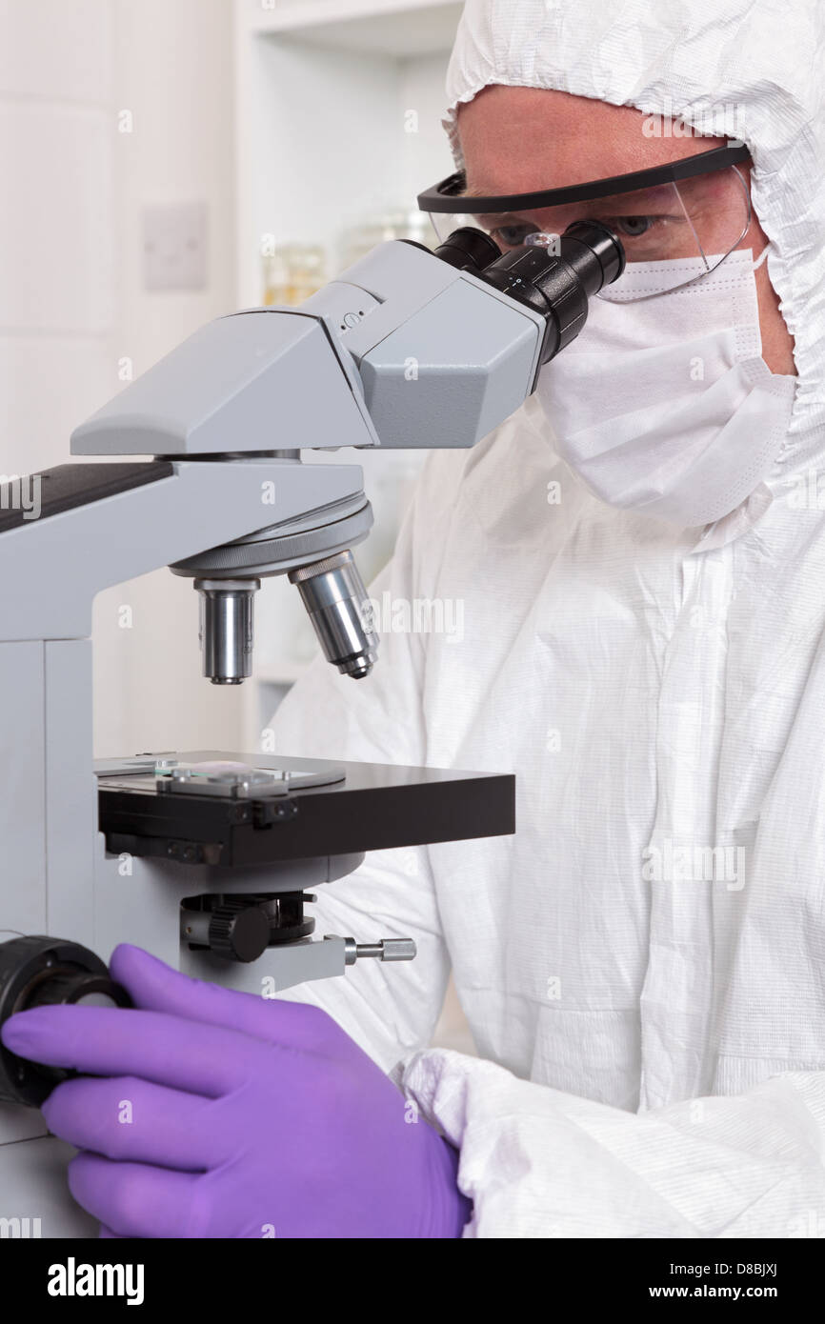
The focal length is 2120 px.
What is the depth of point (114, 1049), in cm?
69.5
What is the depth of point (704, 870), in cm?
96.5
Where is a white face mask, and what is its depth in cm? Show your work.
Location: (671, 394)
Edge pixels: (649, 514), (694, 260)
Apparent span = √((694 − 649)² + (514 − 260)²) = 258 px
Real span ≈ 11.7 cm
Depth = focal length × real span ÷ apparent span = 2120 × 11.7 ÷ 258 = 96.1 cm
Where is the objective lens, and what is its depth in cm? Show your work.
Location: (339, 613)
Edge pixels: (321, 562), (362, 678)
Apparent span = √((362 − 321)² + (678 − 562)²) = 123 px
Real span ≈ 4.4 cm
Depth = focal length × real span ÷ apparent span = 2120 × 4.4 ÷ 123 = 75.8 cm
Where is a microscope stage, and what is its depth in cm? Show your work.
Location: (291, 807)
Edge pixels: (99, 807), (513, 807)
Apparent span = 513 − 99 = 414 px
Real span ≈ 14.6 cm
Depth = focal length × real span ÷ apparent span = 2120 × 14.6 ÷ 414 = 74.8 cm
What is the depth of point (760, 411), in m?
0.951
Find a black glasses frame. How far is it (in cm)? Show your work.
Location: (577, 192)
Edge pixels: (421, 208), (750, 155)
Apparent span = √((750 − 421)² + (208 − 155)²) = 333 px
Real span ≈ 14.2 cm
Depth = focal length × real span ÷ apparent span = 2120 × 14.2 ÷ 333 = 90.4 cm
